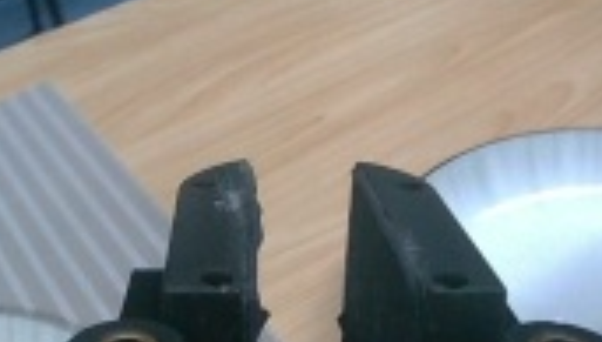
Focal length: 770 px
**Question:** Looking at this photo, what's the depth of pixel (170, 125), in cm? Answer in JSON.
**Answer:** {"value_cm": 41.3}

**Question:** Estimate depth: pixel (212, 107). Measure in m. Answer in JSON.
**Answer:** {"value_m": 0.422}

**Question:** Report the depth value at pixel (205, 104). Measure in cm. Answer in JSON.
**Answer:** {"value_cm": 42.6}

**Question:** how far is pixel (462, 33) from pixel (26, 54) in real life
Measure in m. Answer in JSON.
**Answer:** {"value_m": 0.269}

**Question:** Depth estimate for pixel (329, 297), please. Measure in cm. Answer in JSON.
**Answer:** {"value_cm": 31.7}

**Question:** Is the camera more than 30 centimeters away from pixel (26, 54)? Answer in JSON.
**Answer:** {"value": true}

